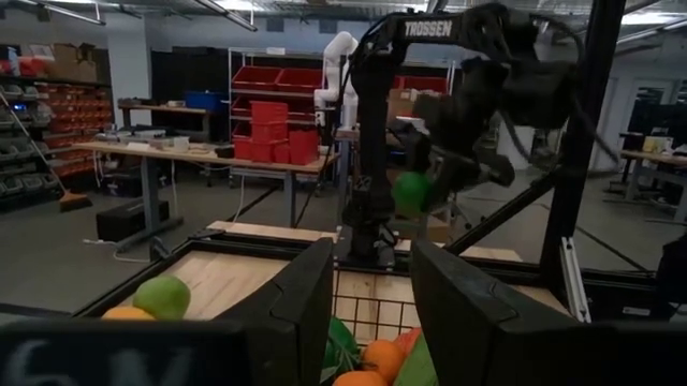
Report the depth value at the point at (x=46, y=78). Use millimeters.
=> Close to 3512 millimeters.
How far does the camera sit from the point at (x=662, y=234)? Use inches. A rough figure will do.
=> Close to 145 inches.
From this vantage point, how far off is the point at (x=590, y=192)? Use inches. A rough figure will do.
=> That's 201 inches.
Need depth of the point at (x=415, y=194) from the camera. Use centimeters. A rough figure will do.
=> I'd say 46 centimeters.
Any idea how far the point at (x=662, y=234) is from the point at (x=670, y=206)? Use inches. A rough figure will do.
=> They're about 48 inches apart.
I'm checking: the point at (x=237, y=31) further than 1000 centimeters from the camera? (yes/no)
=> No
